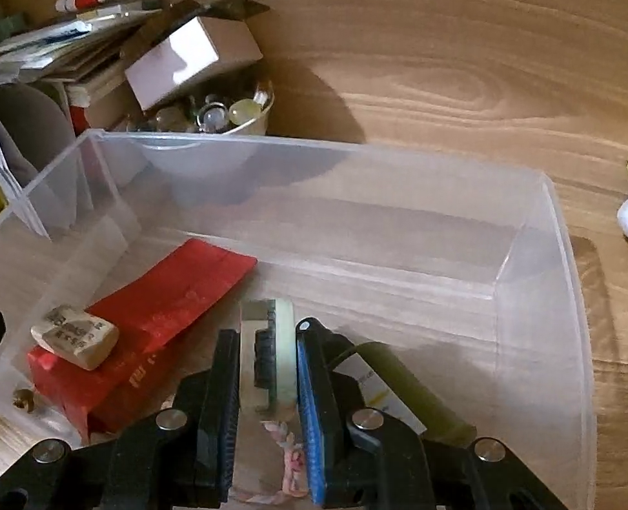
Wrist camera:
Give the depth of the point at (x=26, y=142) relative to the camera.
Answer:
206 mm
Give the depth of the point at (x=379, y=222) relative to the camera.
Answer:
200 mm
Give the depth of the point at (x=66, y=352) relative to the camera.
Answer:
145 mm
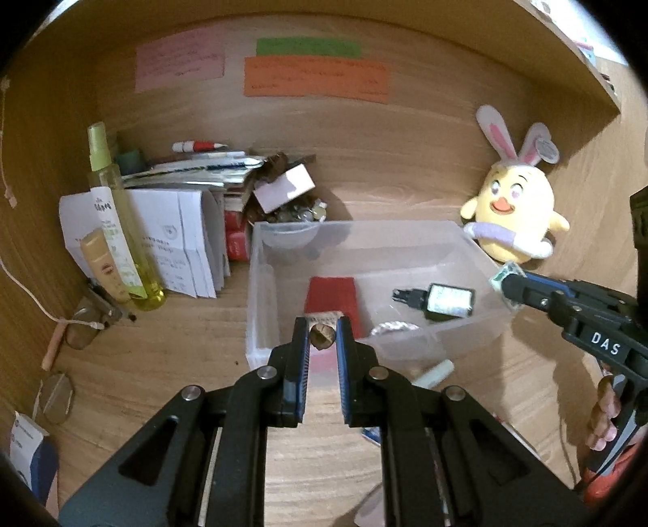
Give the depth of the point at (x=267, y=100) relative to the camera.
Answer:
287 mm
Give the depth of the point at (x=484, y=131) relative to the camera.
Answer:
329 mm
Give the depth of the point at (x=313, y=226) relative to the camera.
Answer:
269 mm
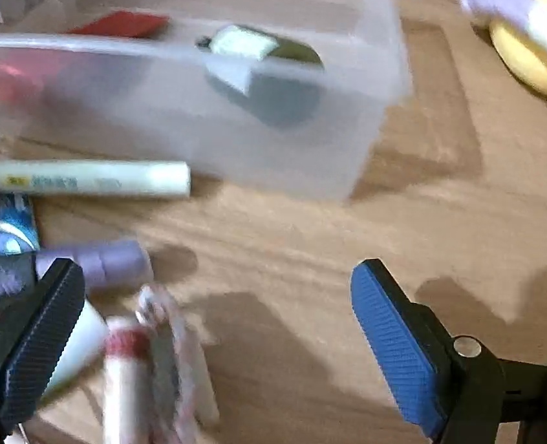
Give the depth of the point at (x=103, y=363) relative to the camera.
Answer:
140 mm
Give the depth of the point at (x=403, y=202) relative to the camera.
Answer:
193 mm
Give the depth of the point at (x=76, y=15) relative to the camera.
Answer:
271 mm
